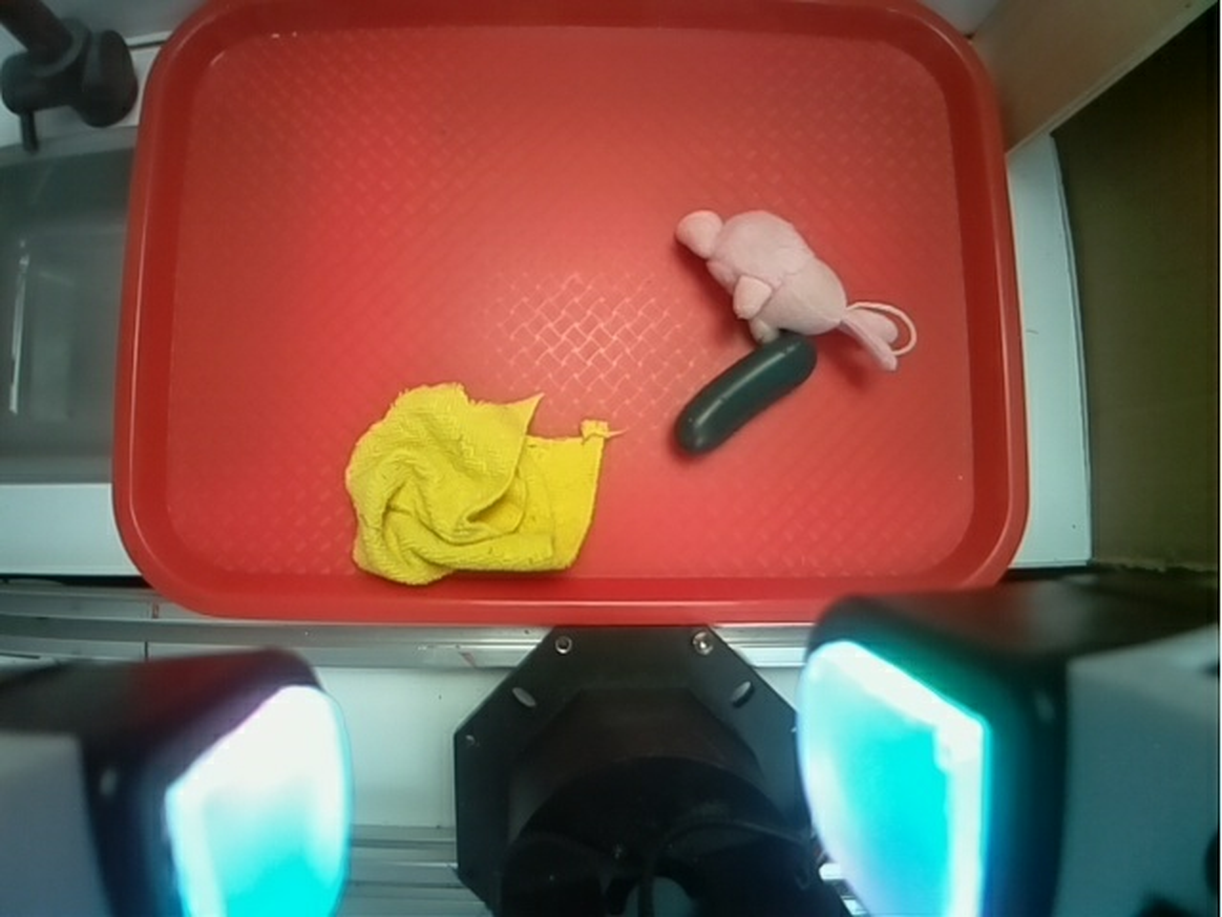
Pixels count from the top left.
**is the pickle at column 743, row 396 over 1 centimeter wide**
yep

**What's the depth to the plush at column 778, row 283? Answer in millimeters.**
About 257 millimeters from the camera.

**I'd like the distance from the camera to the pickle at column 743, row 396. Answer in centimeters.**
About 26.6 centimeters.

